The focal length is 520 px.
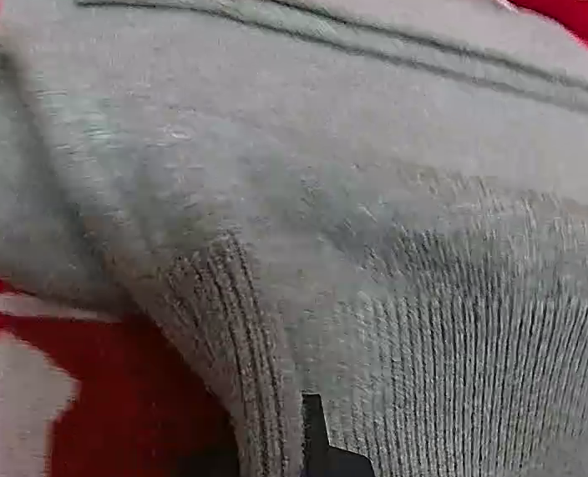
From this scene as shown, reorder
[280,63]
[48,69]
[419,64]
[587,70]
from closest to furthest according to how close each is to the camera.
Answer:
[48,69]
[280,63]
[419,64]
[587,70]

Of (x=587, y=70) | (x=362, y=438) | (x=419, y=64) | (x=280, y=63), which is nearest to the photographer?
(x=362, y=438)

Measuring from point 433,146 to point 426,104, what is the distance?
3.2 cm

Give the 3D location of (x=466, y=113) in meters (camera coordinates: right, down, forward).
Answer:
(0.081, -0.059, 0.229)

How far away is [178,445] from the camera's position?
124 mm

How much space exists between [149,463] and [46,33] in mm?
158

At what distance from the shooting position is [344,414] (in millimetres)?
120

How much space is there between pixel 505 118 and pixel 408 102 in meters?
0.059

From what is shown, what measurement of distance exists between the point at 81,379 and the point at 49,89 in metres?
0.089

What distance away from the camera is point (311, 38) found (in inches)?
9.06

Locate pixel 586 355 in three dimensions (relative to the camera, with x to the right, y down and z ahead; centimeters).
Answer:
(9.2, 3.5, 14.0)

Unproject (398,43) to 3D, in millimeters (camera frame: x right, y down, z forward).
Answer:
(52, -97, 240)

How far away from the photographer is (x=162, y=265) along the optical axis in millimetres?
115

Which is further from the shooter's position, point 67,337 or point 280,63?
point 280,63

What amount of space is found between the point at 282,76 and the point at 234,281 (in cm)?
12.1

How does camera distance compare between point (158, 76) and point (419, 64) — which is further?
point (419, 64)

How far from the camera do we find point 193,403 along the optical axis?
0.426 ft

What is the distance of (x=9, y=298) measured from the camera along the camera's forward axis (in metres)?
0.128

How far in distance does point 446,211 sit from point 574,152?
161 mm

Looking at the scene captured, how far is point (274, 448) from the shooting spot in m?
0.091

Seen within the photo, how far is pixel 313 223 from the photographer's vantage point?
130 mm

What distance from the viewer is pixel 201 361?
10.7cm

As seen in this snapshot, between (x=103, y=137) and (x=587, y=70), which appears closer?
(x=103, y=137)
